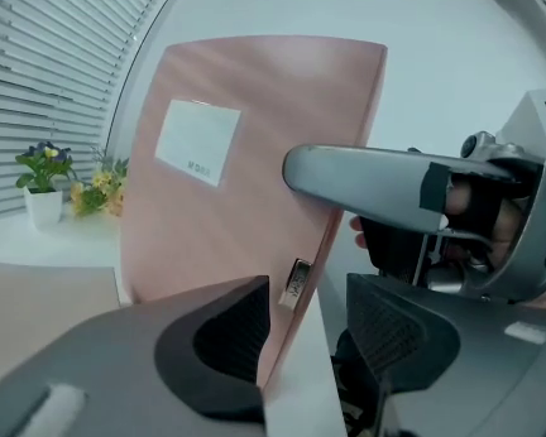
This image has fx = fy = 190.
Checking: how far is the box at pixel 250,150 from my camera right now (cm)?

11.3 cm.

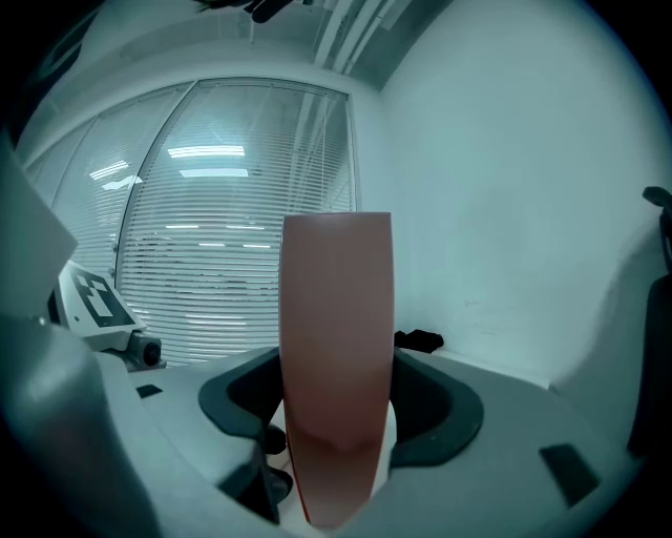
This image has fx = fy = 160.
Checking: how far is the upright box at pixel 336,346 from my camera right now (cm)?

7.1 cm.

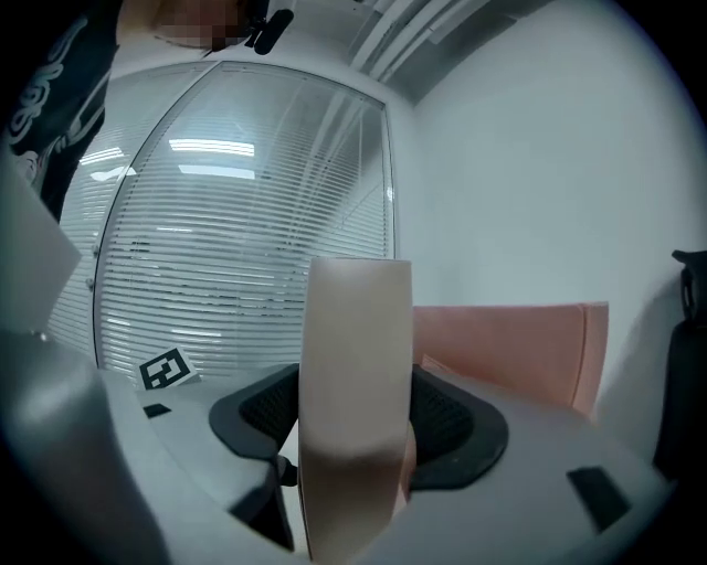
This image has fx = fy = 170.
Checking: how far is the beige box at pixel 354,365 from my camera right now (cm)?

7.8 cm.

